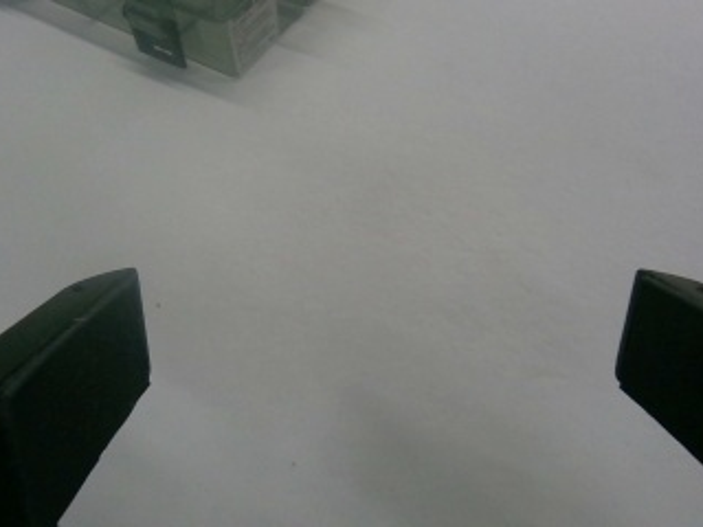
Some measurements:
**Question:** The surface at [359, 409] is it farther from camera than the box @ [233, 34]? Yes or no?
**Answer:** No

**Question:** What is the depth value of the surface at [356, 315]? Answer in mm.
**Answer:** Around 172 mm

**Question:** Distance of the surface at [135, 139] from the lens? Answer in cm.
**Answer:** Around 20.9 cm

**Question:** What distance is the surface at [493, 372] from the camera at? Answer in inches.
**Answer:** Around 6.4 in

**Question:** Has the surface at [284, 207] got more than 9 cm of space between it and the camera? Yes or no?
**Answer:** Yes

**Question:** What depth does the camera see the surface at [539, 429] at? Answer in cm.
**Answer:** Around 15.5 cm

